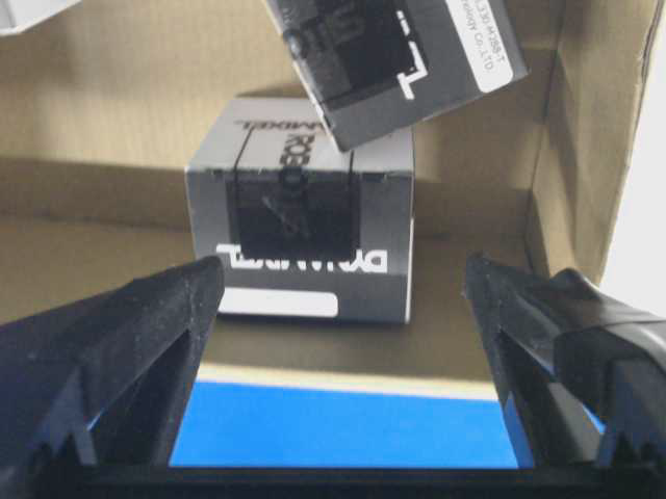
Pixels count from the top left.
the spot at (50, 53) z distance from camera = 216 mm
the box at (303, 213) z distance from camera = 176 mm
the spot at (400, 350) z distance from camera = 186 mm
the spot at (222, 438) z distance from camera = 301 mm
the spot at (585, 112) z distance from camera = 173 mm
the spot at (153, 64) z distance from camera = 215 mm
